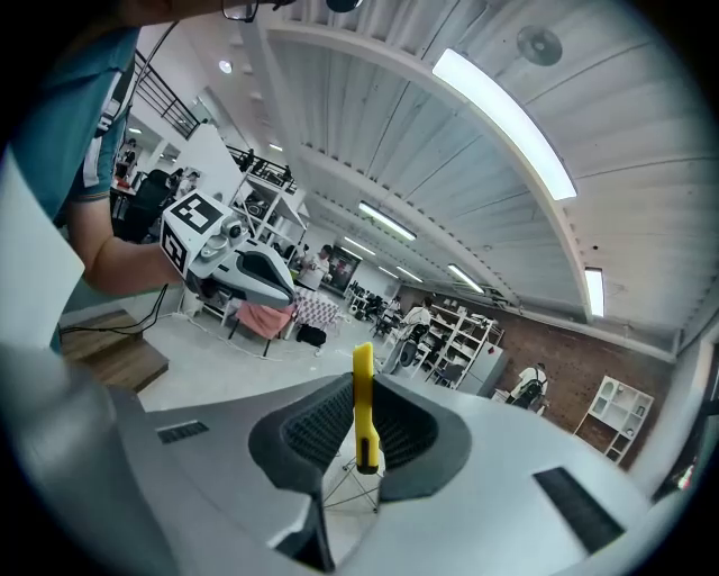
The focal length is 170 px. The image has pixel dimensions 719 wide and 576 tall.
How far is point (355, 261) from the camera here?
6966mm

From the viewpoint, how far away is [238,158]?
6.12m

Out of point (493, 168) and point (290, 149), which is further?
point (290, 149)

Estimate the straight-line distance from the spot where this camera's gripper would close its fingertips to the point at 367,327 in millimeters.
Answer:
6891

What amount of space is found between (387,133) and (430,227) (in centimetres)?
202.9

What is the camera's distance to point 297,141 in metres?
2.50

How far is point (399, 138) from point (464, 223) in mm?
1820

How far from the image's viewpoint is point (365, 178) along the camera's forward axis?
2895 mm

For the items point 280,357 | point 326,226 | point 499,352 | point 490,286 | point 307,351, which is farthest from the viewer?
point 326,226

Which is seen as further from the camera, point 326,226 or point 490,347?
point 326,226

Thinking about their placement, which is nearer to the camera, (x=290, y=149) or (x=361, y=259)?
(x=290, y=149)

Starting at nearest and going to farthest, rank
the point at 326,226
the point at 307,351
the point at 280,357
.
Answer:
the point at 280,357
the point at 307,351
the point at 326,226

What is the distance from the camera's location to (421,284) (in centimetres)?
694.9

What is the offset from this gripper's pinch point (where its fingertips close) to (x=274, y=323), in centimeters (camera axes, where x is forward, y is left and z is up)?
(200.8, 118.3, -41.0)

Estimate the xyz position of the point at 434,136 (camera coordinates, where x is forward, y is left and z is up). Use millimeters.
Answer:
(1436, -795, 1703)

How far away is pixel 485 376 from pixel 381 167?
5.12 meters

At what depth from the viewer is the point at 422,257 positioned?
219.00 inches

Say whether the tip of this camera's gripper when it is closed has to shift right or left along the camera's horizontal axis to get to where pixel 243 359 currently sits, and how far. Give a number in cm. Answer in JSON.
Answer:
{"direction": "left", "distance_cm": 152.4}

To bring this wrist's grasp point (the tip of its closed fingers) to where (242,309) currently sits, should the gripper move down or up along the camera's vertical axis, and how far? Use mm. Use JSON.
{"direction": "down", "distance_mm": 231}

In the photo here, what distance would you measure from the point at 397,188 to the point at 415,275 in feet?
14.35

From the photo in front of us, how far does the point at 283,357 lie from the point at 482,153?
368.2cm

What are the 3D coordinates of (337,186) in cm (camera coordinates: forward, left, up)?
(367.7, 60.9, 246.1)

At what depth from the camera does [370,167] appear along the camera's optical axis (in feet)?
8.30

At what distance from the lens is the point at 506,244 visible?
244.2 cm

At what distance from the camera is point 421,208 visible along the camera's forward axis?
3.00 m

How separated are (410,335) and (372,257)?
4.24 m

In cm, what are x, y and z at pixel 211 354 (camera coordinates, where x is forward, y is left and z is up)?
(154.1, 179.1, -78.0)
